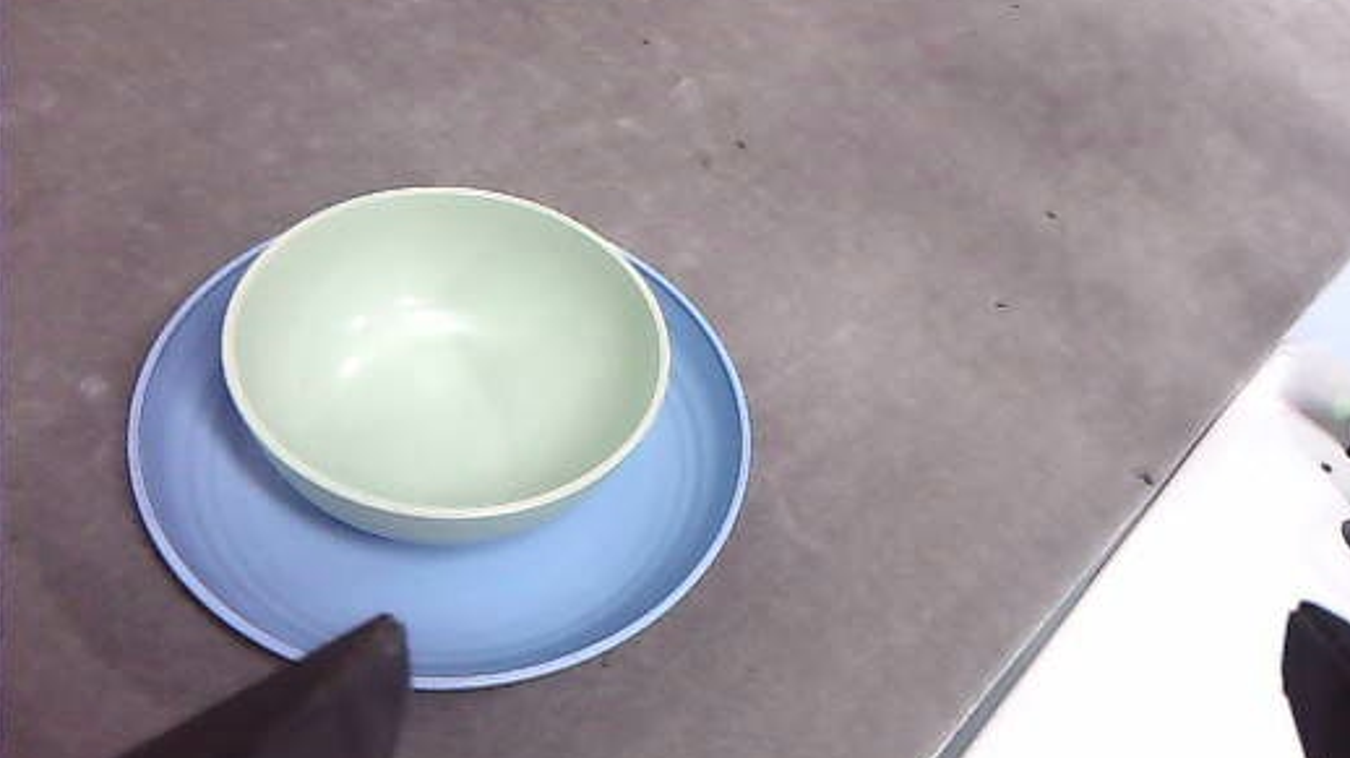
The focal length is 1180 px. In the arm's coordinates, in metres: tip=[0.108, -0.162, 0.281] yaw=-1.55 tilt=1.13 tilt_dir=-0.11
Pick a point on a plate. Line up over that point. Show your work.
Plate: at (522, 605)
Where the gripper would land: below the image
Offset right in the image: about -0.047 m
Offset up in the image: about 0.148 m
Image right, in the arm's axes = (cos(yaw), sin(yaw)) = (cos(-1.55), sin(-1.55)) = (0.021, -1.000)
Image up, in the arm's axes = (-sin(yaw), cos(yaw)) = (1.000, 0.021)
Move = offset right * image right + offset up * image up = -0.047 * (0.021, -1.000) + 0.148 * (1.000, 0.021) = (0.147, 0.050) m
New position = tip + move = (0.108, -0.162) + (0.147, 0.050) = (0.255, -0.112) m
Distance to move = sqrt(0.147^2 + 0.050^2) = 0.155 m
Already lined up (within 0.02 m)? 0.155 >= 0.02, so no
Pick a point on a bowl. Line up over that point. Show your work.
Bowl: at (446, 355)
Where the gripper would land: below the image
Offset right in the image: about -0.092 m
Offset up in the image: about 0.242 m
Image right, in the arm's axes = (cos(yaw), sin(yaw)) = (cos(-1.55), sin(-1.55)) = (0.021, -1.000)
Image up, in the arm's axes = (-sin(yaw), cos(yaw)) = (1.000, 0.021)
Move = offset right * image right + offset up * image up = -0.092 * (0.021, -1.000) + 0.242 * (1.000, 0.021) = (0.240, 0.097) m
New position = tip + move = (0.108, -0.162) + (0.240, 0.097) = (0.348, -0.065) m
Distance to move = sqrt(0.240^2 + 0.097^2) = 0.259 m
Already lined up (within 0.02 m)? 0.259 >= 0.02, so no
